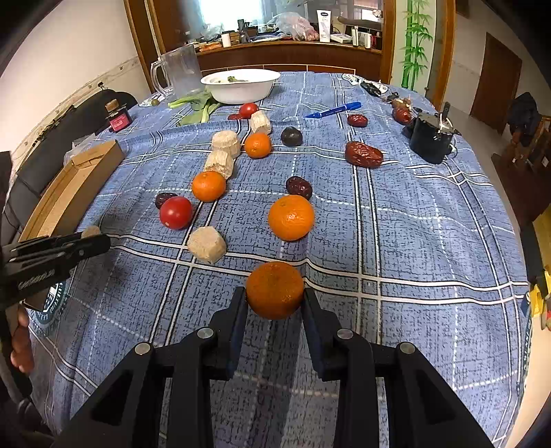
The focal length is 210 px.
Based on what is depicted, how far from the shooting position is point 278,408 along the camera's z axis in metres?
0.099

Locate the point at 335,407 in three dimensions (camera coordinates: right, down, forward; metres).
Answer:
(0.040, 0.107, 0.097)

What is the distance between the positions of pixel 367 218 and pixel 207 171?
0.157m

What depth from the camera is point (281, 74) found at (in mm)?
445

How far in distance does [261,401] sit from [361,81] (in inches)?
24.79

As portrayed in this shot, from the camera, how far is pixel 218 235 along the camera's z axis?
15.9 cm

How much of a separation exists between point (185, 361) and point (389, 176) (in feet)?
0.789

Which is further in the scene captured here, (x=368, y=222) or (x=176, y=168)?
(x=176, y=168)

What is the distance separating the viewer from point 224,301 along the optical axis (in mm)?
145

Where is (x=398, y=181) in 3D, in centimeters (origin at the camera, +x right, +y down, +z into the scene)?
(13.7, -6.1, 19.5)

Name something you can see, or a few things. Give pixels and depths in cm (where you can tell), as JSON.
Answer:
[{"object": "white bowl", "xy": [240, 86], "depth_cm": 28.9}, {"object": "bench", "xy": [396, 221], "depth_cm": 16.8}, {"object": "tomato", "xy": [176, 213], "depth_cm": 17.1}, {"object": "clear jug", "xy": [179, 71]}, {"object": "mandarin", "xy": [274, 290], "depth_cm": 10.8}]

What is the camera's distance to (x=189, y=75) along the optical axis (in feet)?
1.151

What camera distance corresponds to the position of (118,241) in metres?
0.185

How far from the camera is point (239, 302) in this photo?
0.100 metres

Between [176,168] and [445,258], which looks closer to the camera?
[445,258]

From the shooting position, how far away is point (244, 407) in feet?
0.333

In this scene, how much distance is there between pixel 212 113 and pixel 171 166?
161 mm

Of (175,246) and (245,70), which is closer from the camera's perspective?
(175,246)
